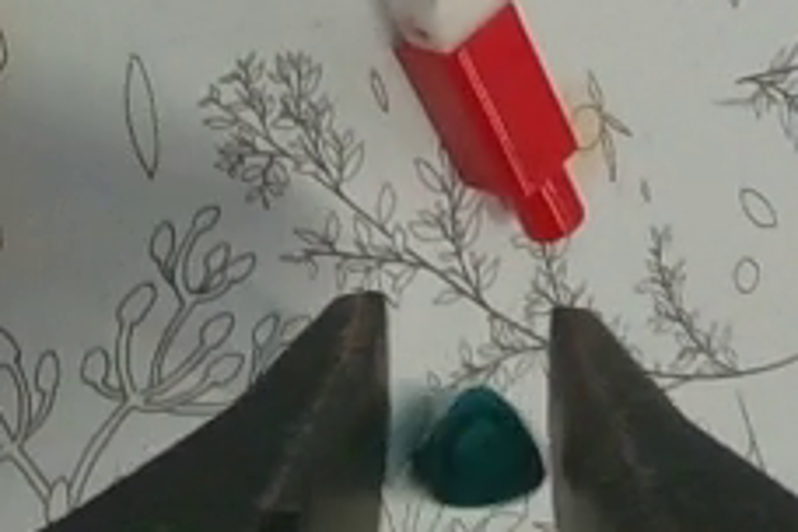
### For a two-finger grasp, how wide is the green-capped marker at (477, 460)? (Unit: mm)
The true width of the green-capped marker at (477, 460) is 15 mm.

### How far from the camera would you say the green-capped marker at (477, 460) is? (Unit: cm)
The camera is separated from the green-capped marker at (477, 460) by 18.8 cm.

